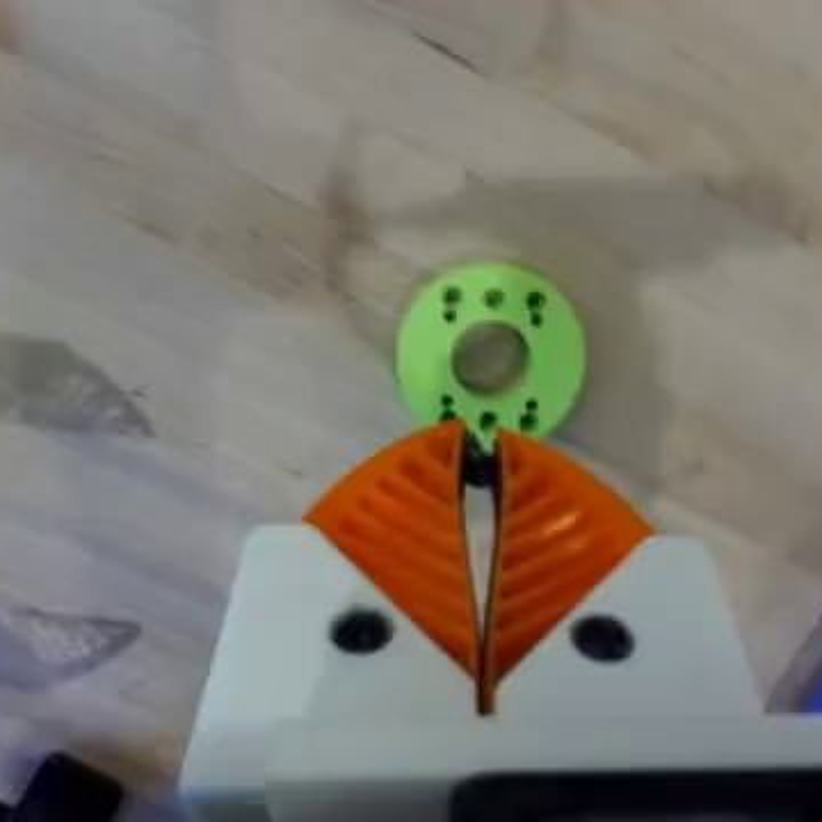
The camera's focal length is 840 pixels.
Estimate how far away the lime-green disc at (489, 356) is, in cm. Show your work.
Real span ~ 8.5 cm
Opposite edges: (398, 356), (583, 356)
Apparent span = 583 - 398 = 185 px
Distance = focal length * real span / apparent span = 840 * 8.5 / 185 = 38.6 cm
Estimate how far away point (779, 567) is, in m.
0.43
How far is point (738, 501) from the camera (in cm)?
42.6
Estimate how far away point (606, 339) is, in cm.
40.3
